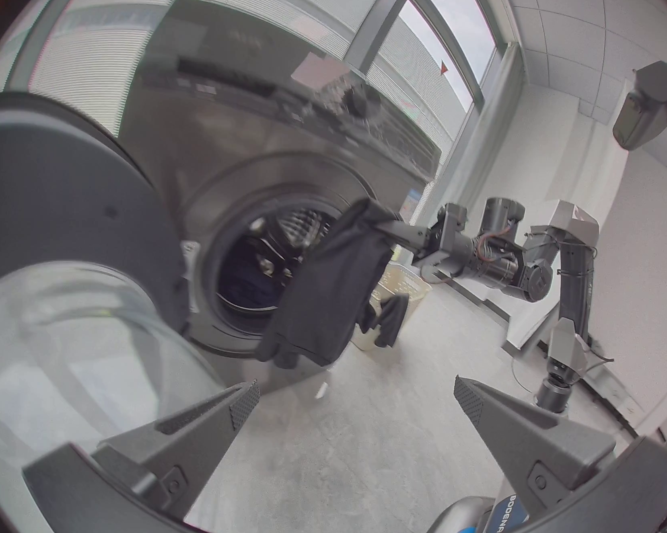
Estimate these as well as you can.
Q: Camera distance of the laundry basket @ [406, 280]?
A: 109.3 cm.
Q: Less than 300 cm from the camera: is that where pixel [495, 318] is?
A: Yes.
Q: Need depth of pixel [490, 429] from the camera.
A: 5.3 cm.
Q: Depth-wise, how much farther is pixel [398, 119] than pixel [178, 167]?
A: 12.2 cm.
